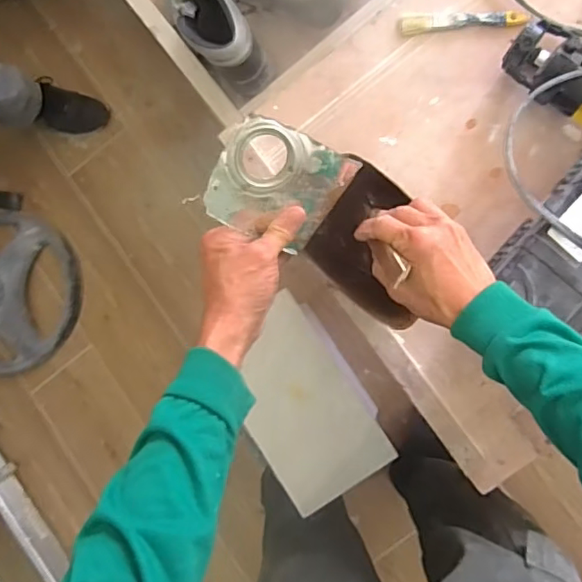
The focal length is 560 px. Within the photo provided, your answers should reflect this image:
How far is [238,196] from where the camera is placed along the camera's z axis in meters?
0.47

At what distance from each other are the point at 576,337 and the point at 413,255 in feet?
0.45

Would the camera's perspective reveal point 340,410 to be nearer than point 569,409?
No

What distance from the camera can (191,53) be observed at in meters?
0.95

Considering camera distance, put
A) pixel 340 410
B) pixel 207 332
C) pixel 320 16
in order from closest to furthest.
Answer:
pixel 207 332 < pixel 320 16 < pixel 340 410

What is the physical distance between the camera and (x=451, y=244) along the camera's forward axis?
43.7cm

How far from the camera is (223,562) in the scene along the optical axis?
1.42m

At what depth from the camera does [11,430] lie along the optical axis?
1.51 metres

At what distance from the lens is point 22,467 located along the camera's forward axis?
1520 millimetres

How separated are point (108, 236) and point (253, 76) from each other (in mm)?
681

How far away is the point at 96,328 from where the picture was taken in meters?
1.46

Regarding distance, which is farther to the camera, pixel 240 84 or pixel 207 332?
pixel 240 84

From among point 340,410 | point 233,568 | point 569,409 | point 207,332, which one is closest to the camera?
point 569,409

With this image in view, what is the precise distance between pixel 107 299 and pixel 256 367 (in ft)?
2.01

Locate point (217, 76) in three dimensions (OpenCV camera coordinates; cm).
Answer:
(-13.0, -38.6, 96.2)

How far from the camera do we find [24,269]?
1.45 meters

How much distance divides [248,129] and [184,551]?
299mm

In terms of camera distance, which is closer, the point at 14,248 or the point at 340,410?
the point at 340,410

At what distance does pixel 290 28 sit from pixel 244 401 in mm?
765

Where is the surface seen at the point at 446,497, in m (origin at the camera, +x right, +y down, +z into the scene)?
(0.241, 0.310, 0.886)

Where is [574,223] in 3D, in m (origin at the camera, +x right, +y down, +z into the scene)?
(0.315, -0.077, 0.591)

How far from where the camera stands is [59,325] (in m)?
1.46

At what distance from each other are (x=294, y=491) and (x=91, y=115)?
102.9 cm
